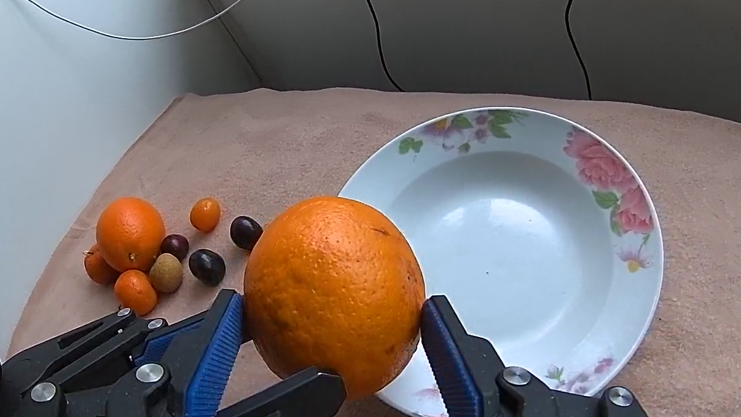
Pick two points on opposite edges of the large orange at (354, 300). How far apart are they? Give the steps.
Real span ≈ 5.7 cm
Opposite edges: (246, 267), (420, 320)
Span in the image = sqrt((420 - 246)^2 + (320 - 267)^2) = 182 px
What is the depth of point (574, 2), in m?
0.268
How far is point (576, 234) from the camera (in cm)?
16.9
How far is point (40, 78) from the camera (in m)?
0.335
